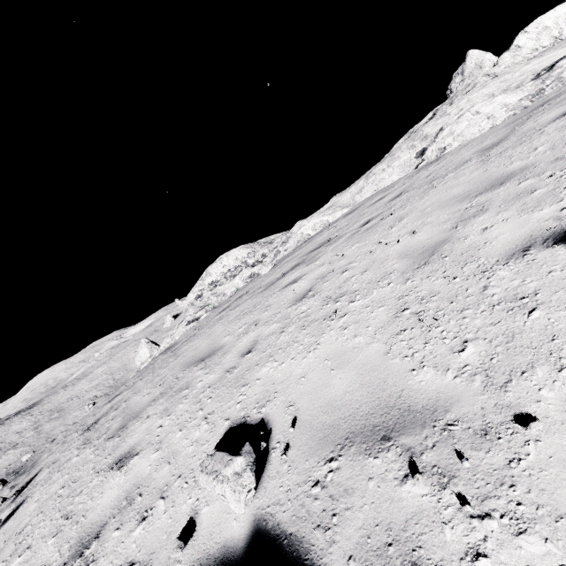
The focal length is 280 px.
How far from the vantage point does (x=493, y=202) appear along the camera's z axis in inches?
155

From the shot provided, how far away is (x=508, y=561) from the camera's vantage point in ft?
4.30

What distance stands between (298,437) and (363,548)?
101 cm

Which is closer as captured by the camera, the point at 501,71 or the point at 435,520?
the point at 435,520

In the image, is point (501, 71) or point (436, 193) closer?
point (436, 193)

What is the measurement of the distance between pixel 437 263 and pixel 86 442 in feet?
23.3

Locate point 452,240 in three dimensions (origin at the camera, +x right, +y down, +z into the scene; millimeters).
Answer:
(2255, -559, 3768)

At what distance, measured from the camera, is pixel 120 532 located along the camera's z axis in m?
2.93

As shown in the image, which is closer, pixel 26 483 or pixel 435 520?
pixel 435 520

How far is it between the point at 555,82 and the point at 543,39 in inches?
484

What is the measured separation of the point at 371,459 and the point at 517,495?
0.83 metres

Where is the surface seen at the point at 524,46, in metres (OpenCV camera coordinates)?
(12.56, -12.28, 14.70)

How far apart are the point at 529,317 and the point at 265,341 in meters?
3.32

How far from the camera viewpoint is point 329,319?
3990 millimetres

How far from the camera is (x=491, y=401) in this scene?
6.24 feet

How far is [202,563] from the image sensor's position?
2.15 m

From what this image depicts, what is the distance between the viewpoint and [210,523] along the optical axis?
2389 millimetres

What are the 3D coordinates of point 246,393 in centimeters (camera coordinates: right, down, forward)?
(-48, 144, 368)

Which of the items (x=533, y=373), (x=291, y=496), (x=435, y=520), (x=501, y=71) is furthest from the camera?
(x=501, y=71)

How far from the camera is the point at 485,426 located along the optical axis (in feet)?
5.90

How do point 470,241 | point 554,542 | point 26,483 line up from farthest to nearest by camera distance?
point 26,483, point 470,241, point 554,542

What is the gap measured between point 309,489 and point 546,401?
5.55 ft

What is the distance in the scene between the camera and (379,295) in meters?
3.73
